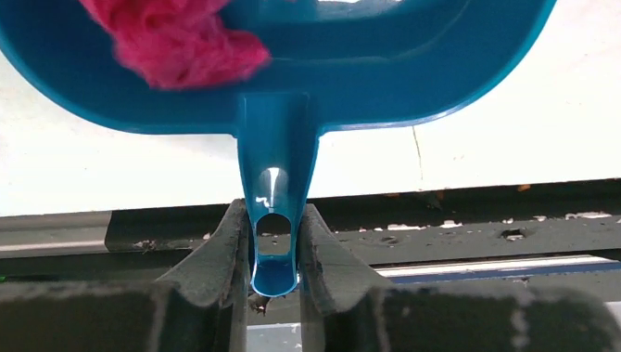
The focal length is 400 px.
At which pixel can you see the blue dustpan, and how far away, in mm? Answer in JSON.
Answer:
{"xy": [279, 69], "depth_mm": 114}

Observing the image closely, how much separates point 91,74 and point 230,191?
8.8 cm

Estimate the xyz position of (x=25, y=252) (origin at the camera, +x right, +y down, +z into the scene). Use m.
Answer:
(-0.146, 0.039, 0.195)

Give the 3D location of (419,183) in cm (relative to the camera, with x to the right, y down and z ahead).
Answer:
(4.9, 0.3, 18.4)

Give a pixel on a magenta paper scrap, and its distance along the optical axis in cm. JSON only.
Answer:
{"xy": [168, 3], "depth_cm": 9.8}

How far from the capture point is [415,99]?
104 millimetres

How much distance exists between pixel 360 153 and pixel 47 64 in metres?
0.113

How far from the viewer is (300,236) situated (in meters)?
0.112

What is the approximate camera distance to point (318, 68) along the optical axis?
11.4 cm

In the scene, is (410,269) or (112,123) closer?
(112,123)

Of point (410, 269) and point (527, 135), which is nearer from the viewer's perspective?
point (527, 135)

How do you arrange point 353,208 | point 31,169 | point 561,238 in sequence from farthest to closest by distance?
point 561,238 → point 353,208 → point 31,169

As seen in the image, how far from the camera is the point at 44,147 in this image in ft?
0.467

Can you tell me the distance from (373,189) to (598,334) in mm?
151

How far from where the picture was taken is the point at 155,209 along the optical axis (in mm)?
195

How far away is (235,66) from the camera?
4.28 inches

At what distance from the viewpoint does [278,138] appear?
0.361 feet

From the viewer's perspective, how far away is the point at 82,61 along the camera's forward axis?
3.74 inches
